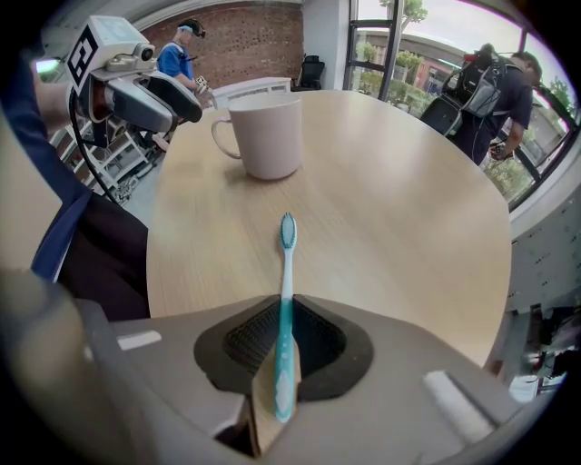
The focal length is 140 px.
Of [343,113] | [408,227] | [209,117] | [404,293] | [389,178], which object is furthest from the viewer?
[209,117]

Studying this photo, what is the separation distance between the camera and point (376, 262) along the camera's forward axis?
112mm

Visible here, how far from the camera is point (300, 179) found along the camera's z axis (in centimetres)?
16.8

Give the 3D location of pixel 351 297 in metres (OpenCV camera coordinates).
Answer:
(0.052, 0.057, 0.099)

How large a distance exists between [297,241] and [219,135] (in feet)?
1.042

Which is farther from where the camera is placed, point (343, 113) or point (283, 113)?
point (343, 113)

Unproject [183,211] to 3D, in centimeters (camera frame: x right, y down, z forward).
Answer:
(-13.5, -2.3, 15.2)

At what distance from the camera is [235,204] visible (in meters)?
0.152

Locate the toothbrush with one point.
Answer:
(286, 300)

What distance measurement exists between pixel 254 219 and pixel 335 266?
3.63 inches

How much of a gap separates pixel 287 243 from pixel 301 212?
0.040 metres

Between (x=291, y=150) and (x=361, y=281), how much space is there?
153 millimetres

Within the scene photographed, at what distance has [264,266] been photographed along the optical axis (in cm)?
11.6

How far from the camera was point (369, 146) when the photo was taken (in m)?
0.212

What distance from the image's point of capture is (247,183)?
0.170 meters

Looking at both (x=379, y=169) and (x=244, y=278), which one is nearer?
(x=244, y=278)

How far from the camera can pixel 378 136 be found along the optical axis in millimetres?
238

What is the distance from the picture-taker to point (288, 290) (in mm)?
114
